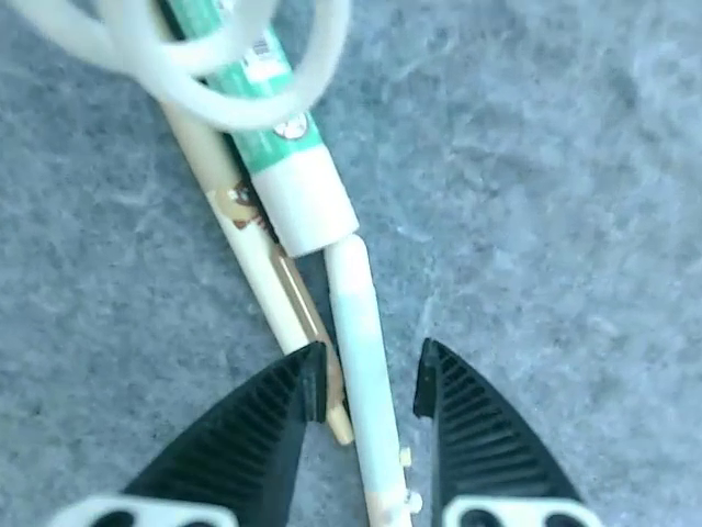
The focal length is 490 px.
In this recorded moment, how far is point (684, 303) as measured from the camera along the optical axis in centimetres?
13.3

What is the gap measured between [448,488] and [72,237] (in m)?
0.12

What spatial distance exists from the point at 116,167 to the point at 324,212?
6.0 cm

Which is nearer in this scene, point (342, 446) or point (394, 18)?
point (394, 18)

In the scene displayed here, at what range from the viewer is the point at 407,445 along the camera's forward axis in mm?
146

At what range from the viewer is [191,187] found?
0.13 meters

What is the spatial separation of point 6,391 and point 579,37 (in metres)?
0.19

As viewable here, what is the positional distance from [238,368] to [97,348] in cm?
4.1

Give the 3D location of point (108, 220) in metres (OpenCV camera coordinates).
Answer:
(-0.070, -0.012, 0.135)

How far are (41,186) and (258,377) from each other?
82 millimetres

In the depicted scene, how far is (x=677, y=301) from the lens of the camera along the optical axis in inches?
5.25

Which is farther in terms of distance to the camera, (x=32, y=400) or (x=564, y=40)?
(x=32, y=400)

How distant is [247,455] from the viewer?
8.9 centimetres

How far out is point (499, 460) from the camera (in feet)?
0.29

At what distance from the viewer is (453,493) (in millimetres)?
80

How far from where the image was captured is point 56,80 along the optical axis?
129 millimetres

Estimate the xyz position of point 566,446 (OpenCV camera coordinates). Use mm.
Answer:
(59, 53, 144)

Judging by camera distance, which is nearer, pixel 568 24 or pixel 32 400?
pixel 568 24

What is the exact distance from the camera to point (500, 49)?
123 millimetres

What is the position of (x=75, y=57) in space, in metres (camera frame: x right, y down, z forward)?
(-0.074, -0.053, 0.127)

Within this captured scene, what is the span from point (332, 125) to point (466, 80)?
35 millimetres
